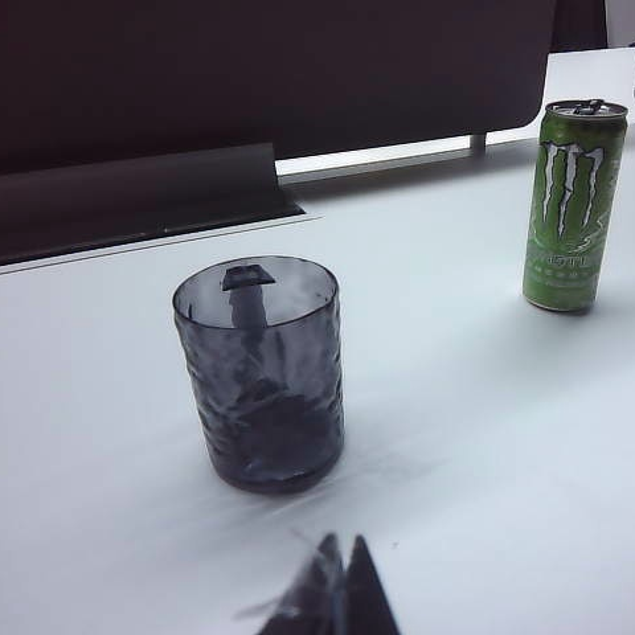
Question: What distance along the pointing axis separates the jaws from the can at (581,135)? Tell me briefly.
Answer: The can: 0.336 m.

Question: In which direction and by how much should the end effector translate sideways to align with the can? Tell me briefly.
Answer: That's 0.123 m to the right.

